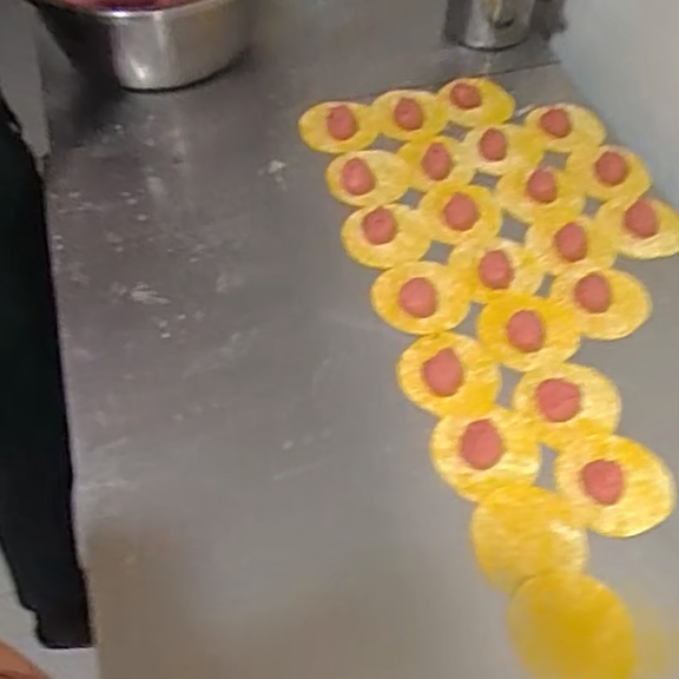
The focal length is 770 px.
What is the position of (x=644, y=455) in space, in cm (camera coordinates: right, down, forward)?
(23.6, 9.0, 59.0)

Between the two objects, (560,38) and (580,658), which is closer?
(580,658)

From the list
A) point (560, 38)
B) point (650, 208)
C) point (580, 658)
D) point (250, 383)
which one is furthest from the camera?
point (560, 38)

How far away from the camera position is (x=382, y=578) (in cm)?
54.2

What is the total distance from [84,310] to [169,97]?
0.293 metres

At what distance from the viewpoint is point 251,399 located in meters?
0.630

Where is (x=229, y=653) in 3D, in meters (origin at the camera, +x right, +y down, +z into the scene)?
(-0.075, 0.212, 0.524)

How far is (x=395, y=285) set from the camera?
0.699m

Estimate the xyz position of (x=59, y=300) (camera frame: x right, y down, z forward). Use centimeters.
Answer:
(-25.4, -3.6, 69.8)

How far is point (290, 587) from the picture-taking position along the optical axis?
1.782 ft

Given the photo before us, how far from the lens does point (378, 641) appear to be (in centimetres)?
52.2

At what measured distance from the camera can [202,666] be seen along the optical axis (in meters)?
0.520

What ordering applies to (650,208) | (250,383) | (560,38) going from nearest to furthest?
(250,383) → (650,208) → (560,38)

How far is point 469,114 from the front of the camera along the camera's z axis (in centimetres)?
82.9

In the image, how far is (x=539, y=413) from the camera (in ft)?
2.030

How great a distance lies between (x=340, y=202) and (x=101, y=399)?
31.2 cm

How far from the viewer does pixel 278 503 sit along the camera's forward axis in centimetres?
57.5

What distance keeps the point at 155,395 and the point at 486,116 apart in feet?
1.532

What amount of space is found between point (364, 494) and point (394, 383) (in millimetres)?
105

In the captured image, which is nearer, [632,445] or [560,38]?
[632,445]

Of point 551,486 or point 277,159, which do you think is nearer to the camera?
point 551,486

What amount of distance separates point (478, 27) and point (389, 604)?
70.1 centimetres

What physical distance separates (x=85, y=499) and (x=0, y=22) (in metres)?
0.567
